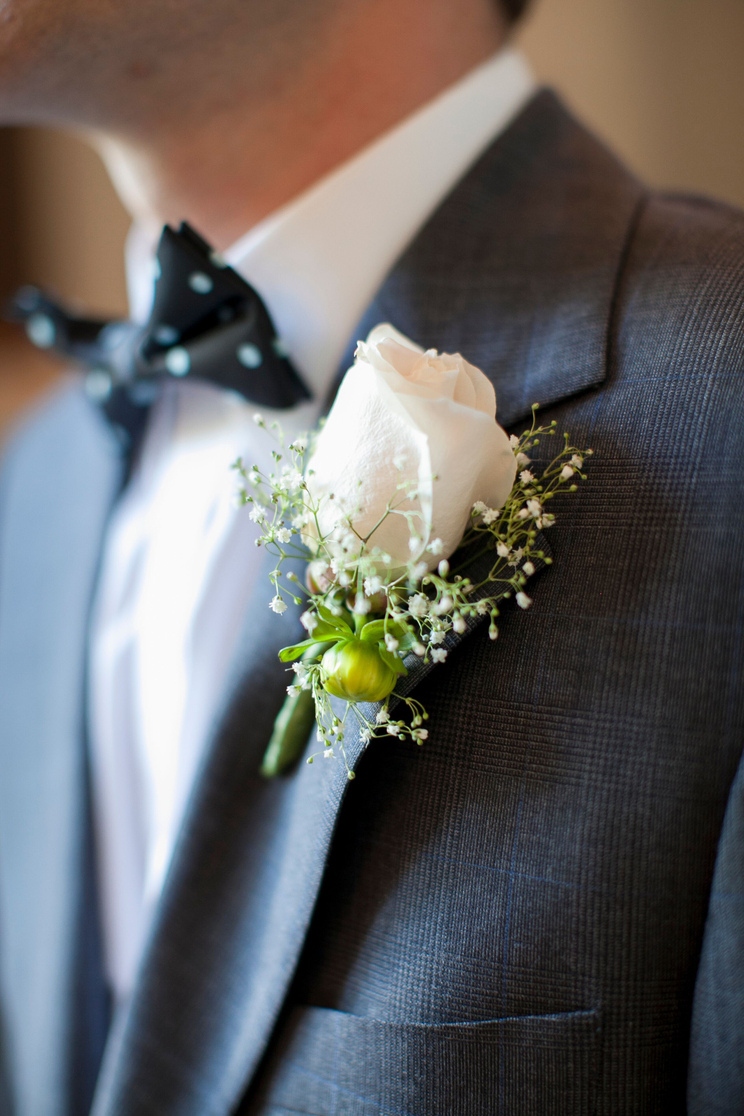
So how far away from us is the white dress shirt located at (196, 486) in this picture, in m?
Estimated at 0.296 meters.

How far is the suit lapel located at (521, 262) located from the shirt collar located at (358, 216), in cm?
Just about 5.2 centimeters.

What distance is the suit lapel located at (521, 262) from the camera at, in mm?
Its depth is about 232 millimeters.

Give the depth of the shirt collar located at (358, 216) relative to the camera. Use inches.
10.0 inches.

